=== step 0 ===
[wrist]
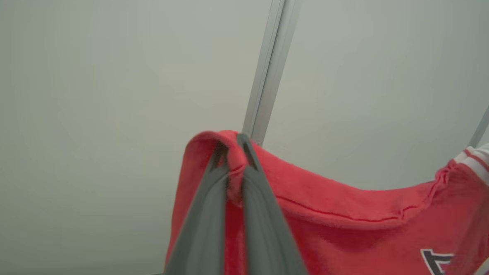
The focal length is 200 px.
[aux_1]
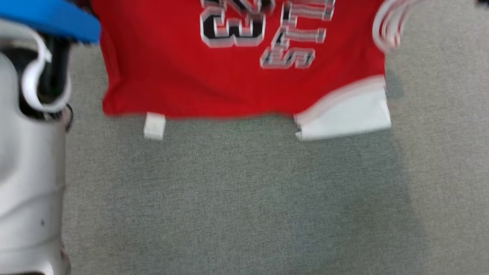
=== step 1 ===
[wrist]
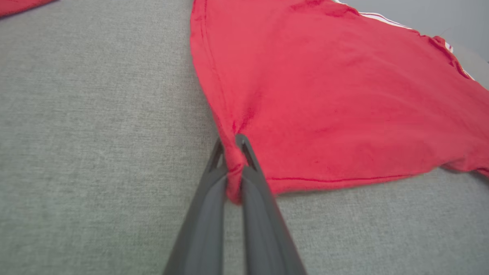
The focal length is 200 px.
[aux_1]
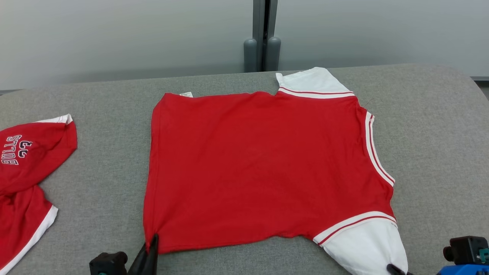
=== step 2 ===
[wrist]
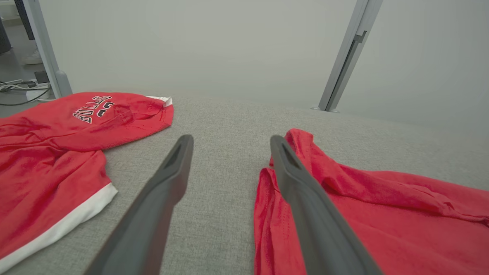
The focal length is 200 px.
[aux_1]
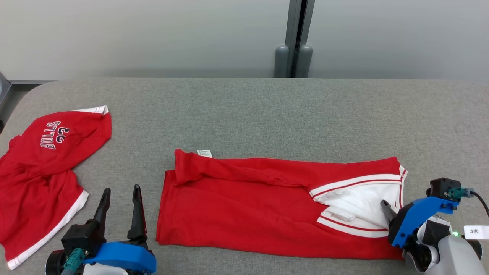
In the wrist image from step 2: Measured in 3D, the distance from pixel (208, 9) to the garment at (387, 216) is sixty-three centimetres.
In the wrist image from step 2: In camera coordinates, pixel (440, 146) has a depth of thirty-six centimetres.
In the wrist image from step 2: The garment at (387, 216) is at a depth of twenty-one centimetres.
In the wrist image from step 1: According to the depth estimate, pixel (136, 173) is twelve centimetres from the camera.
